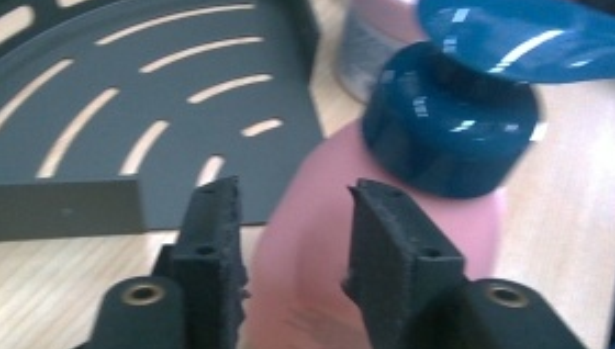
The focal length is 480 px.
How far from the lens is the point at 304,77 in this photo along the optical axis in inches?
12.14

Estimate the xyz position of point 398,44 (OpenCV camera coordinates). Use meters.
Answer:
(0.048, -0.069, 0.268)

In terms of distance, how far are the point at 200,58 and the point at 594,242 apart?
0.812ft

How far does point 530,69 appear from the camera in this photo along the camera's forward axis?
0.309 feet

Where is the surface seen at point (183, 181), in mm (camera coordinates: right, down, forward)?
(-64, 3, 240)

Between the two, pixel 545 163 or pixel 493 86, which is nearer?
pixel 493 86

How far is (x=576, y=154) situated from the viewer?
31.0cm

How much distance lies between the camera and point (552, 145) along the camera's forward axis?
1.020 ft

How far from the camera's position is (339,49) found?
1.019ft

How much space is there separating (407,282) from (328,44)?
0.29 m

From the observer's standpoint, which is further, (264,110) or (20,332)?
(264,110)

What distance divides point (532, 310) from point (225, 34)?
0.963 feet

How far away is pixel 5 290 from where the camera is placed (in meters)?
0.19

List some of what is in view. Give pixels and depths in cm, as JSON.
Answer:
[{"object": "pink pump bottle", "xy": [306, 253], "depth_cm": 12.6}]

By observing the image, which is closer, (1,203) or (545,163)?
(1,203)

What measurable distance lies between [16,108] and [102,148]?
0.06 m

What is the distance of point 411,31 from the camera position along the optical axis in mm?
259

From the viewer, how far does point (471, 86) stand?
102 mm
